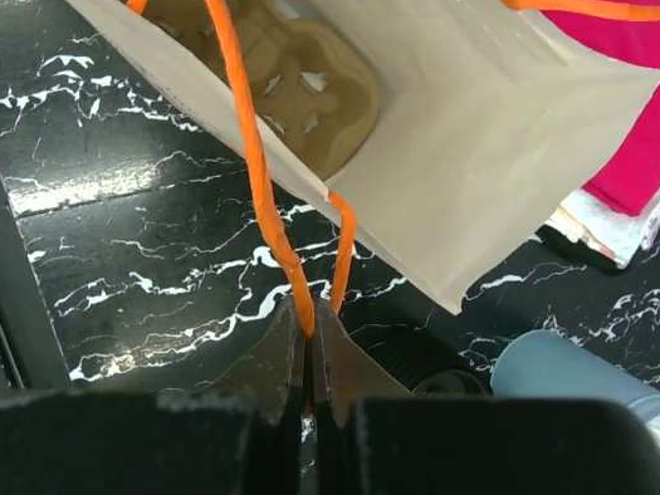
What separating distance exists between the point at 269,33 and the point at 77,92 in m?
0.149

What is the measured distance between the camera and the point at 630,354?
596 mm

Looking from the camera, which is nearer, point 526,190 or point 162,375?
point 162,375

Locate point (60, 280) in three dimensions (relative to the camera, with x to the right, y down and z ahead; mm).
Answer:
(-214, 26, 381)

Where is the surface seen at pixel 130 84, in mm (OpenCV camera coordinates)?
(-151, -123, 362)

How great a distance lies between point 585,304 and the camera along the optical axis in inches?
21.83

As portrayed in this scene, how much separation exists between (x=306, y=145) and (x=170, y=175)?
4.37 inches

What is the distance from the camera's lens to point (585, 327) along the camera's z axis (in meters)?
0.562

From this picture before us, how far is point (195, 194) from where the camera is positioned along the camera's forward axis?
0.397 meters

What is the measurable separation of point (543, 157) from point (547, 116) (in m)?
0.019

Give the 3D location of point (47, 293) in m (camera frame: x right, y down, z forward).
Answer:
(-0.224, 0.036, 0.380)

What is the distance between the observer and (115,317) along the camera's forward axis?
40.1 centimetres

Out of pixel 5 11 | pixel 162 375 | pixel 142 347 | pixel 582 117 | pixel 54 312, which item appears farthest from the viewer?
pixel 142 347

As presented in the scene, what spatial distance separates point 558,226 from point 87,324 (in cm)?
43.4

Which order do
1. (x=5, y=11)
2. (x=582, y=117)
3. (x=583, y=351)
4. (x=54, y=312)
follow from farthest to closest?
(x=583, y=351), (x=54, y=312), (x=5, y=11), (x=582, y=117)

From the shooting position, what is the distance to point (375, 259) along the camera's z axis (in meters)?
0.459

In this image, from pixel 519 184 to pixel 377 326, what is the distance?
0.123 metres

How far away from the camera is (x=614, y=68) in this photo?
0.606 ft

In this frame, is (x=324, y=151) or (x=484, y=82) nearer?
(x=484, y=82)

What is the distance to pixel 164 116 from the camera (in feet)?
1.229

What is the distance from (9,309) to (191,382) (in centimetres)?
38.0

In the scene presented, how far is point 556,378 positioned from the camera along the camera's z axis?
0.473 meters

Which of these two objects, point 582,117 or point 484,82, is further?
point 484,82
